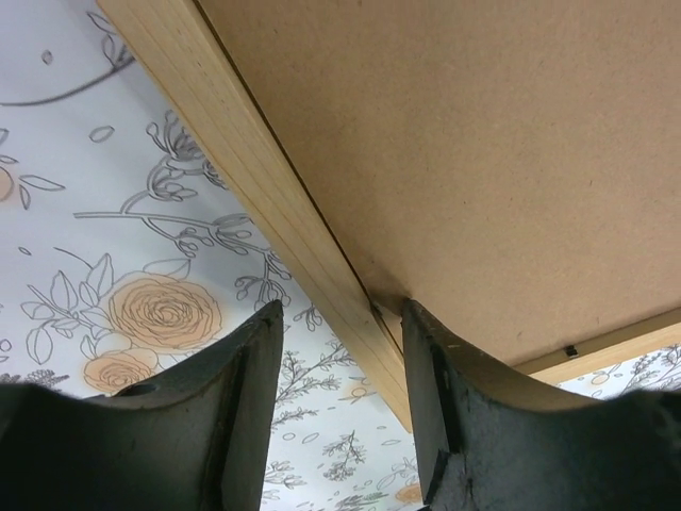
Please report the distance between the lens and the surface at (x=195, y=155). (in inches) Leave out the unit.
5
What depth would a depth sensor at the camera report for the surface at (x=407, y=274), in inches? Leave out the unit.
6
Compute the depth of the surface at (x=355, y=38) in camera coordinates. (in inches) Leave out the unit.
4
Depth estimate for the surface at (x=87, y=73), please. (in inches) Leave out the unit.
4
Estimate the true distance between the surface at (x=355, y=38) and the surface at (x=407, y=274). (in inches) Leave out the unit.
3
The surface at (x=118, y=305) — depth, in inches? Leave out the unit.
6
What is the depth value of the surface at (x=172, y=33), in inches? Leave out the unit.
3
Judge whether the surface at (x=359, y=145) lies more than 2.7 inches away from the camera.
Yes.
